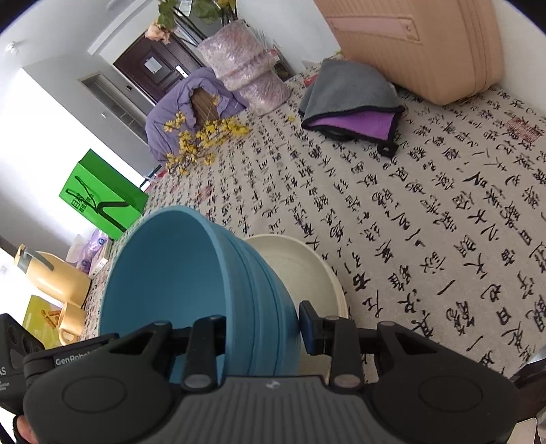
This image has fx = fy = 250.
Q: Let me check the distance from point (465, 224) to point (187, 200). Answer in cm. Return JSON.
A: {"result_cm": 50.8}
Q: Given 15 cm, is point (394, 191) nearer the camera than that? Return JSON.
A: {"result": false}
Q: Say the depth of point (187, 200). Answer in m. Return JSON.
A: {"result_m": 0.528}
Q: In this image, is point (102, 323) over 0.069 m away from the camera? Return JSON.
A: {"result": true}
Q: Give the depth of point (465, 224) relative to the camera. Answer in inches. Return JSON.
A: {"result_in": 7.1}
